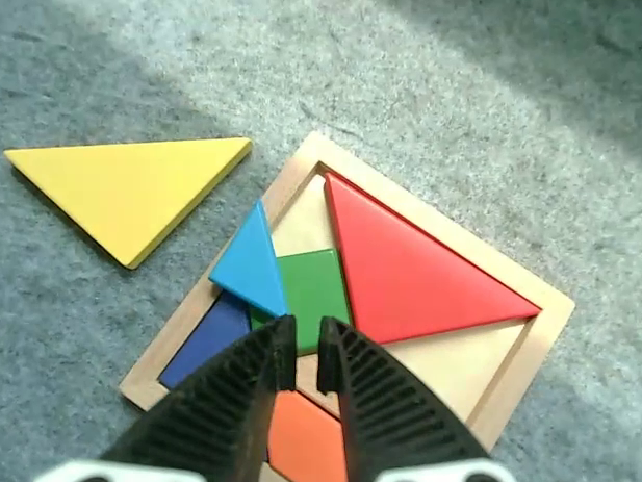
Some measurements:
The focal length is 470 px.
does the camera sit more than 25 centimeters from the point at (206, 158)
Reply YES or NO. NO
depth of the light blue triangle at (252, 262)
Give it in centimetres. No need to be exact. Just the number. 17
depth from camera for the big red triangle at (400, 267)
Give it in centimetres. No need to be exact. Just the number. 17
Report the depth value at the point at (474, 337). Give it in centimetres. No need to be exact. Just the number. 18
